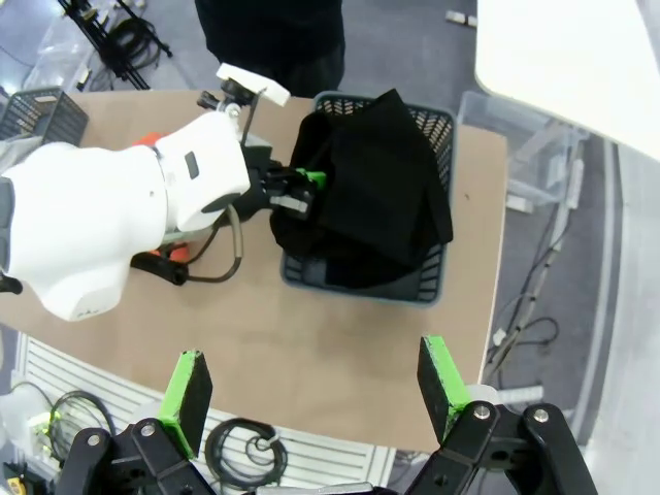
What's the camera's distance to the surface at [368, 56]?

In this image, the depth of the surface at [368, 56] is roughly 166.4 centimeters.

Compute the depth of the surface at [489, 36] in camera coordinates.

The surface at [489, 36] appears at a camera distance of 69.0 centimeters.

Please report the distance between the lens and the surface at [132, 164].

In this image, the depth of the surface at [132, 164] is roughly 23.4 centimeters.

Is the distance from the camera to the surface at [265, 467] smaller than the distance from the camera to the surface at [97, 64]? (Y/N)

Y.

